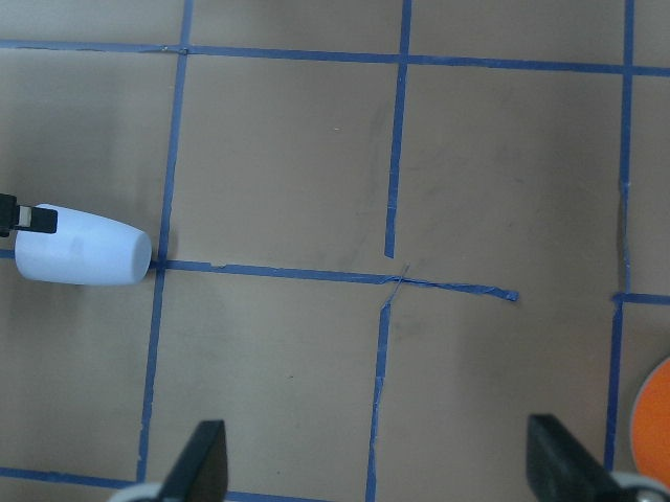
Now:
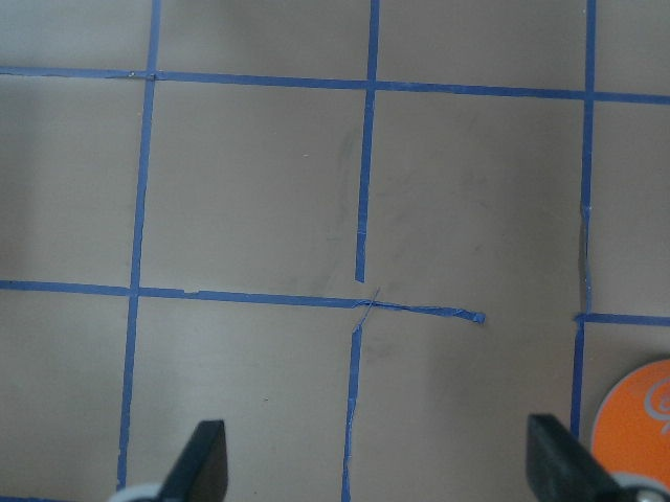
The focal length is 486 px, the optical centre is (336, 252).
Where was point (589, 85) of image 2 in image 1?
[628, 59]
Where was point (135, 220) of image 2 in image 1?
[164, 192]
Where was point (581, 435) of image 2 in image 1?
[619, 421]
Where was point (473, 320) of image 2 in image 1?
[506, 298]
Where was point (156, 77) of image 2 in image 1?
[188, 51]
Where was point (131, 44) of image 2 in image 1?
[164, 19]
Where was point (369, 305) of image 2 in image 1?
[398, 282]
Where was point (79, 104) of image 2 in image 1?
[111, 77]
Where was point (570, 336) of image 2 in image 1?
[607, 316]
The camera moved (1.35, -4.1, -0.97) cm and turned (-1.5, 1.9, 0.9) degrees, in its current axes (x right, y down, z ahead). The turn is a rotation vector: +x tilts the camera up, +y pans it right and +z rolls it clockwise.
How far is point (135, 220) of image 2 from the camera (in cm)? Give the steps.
In image 1: (164, 192)
Lens distortion: small
Without the rotation = (164, 192) rotated by (1.5, -1.9, -0.9) degrees = (144, 181)
Shift in y = 181 - 220 = -39 px
Pixels from centre = 181 - 252 = -71 px
Depth = (focal length × move down - pixels from centre × move ahead) / shift = (486 × (-4.1) - (-71) × (-0.97)) / (-39) = (-1992.6 - 68.87) / (-39) = -2061.47 / (-39) = 52.9 cm
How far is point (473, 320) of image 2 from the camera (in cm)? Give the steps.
In image 1: (506, 298)
Lens distortion: small
Without the rotation = (506, 298) rotated by (1.5, -1.9, -0.9) degrees = (488, 282)
Shift in y = 282 - 320 = -38 px
Pixels from centre = 282 - 252 = 30 px
Depth = (focal length × move down - pixels from centre × move ahead) / shift = (486 × (-4.1) - 30 × (-0.97)) / (-38) = (-1992.6 - (-29.1)) / (-38) = -1963.5 / (-38) = 51.7 cm
